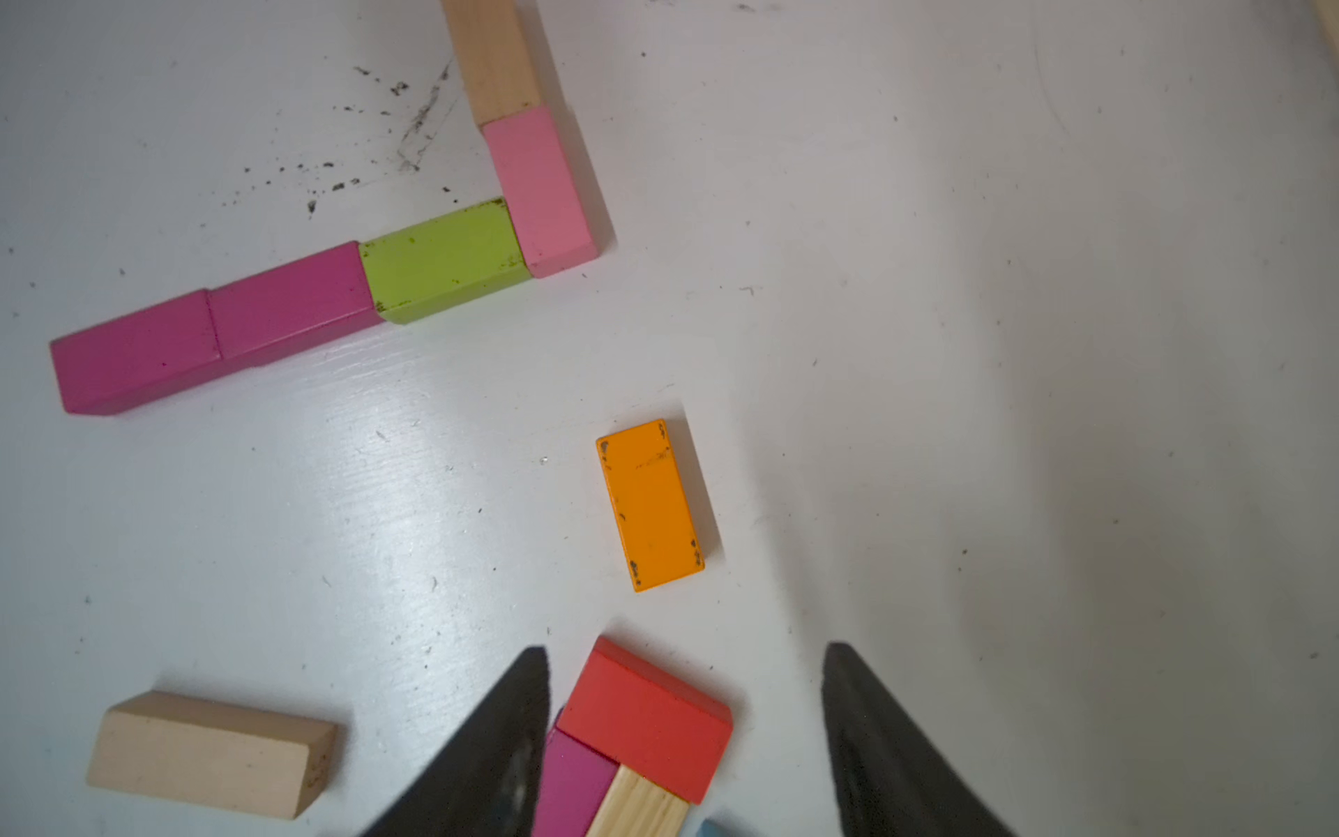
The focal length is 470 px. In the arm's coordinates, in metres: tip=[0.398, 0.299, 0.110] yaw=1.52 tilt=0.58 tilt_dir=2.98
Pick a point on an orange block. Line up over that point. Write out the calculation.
Orange block: at (649, 504)
Spot straight below the gripper: (662, 580)
Gap right in the picture ~ -0.005 m
Gap up in the picture ~ 0.027 m
Picture right, in the arm's axes = (cos(yaw), sin(yaw)) = (cos(1.52), sin(1.52)) = (0.051, 0.999)
Picture up, in the arm's axes = (-sin(yaw), cos(yaw)) = (-0.999, 0.051)
Move = gap right * picture right + gap up * picture up = -0.005 * (0.051, 0.999) + 0.027 * (-0.999, 0.051) = (-0.027, -0.004) m
Target = tip + move = (0.398, 0.299) + (-0.027, -0.004) = (0.371, 0.295) m
Length of the move = sqrt((-0.027)**2 + (-0.004)**2) = 0.027 m
Already lined up (within 0.02 m)? 0.027 >= 0.02, so no
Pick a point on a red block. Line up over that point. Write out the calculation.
Red block: at (646, 717)
Spot straight below the gripper: (662, 580)
Gap right in the picture ~ -0.006 m
Gap up in the picture ~ -0.047 m
Picture right, in the arm's axes = (cos(yaw), sin(yaw)) = (cos(1.52), sin(1.52)) = (0.051, 0.999)
Picture up, in the arm's axes = (-sin(yaw), cos(yaw)) = (-0.999, 0.051)
Move = gap right * picture right + gap up * picture up = -0.006 * (0.051, 0.999) + (-0.047) * (-0.999, 0.051) = (0.047, -0.008) m
Target = tip + move = (0.398, 0.299) + (0.047, -0.008) = (0.445, 0.291) m
Length of the move = sqrt(0.047**2 + (-0.008)**2) = 0.048 m
Already lined up (within 0.02 m)? 0.048 >= 0.02, so no
